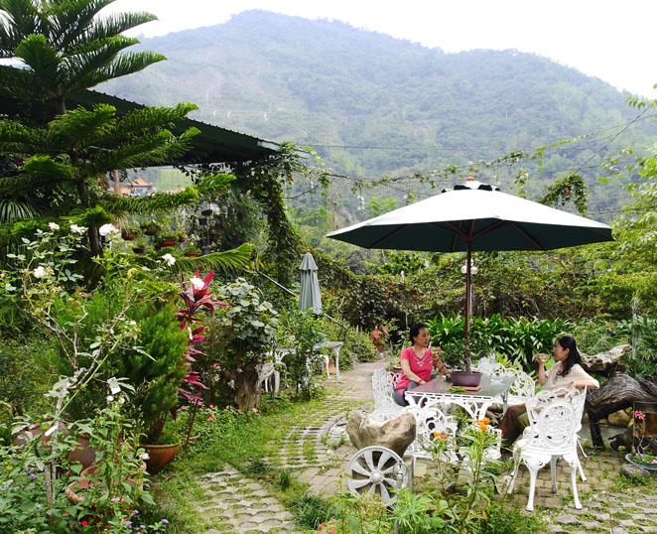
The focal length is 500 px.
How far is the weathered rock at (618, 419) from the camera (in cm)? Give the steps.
Edges: (607, 418), (630, 418)
Actual size: about 23.2 cm
Size in pixels = 630 - 607 = 23 px
Depth = focal length * actual size / size in pixels = 500 * 23.2 / 23 = 504.3 cm
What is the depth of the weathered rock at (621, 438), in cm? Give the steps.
Edges: (630, 426), (629, 451)
Actual size: about 20.8 cm
Size in pixels = sqrt((630 - 629)^2 + (451 - 426)^2) = 25 px
Depth = focal length * actual size / size in pixels = 500 * 20.8 / 25 = 416.0 cm
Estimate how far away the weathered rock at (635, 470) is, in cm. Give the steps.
Edges: (620, 469), (650, 475)
Actual size: about 22.5 cm
Size in pixels = sqrt((650 - 620)^2 + (475 - 469)^2) = 31 px
Depth = focal length * actual size / size in pixels = 500 * 22.5 / 31 = 362.9 cm
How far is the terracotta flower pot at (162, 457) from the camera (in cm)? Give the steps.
Edges: (144, 447), (179, 447)
Actual size: about 25.1 cm
Size in pixels = 179 - 144 = 35 px
Depth = focal length * actual size / size in pixels = 500 * 25.1 / 35 = 358.6 cm
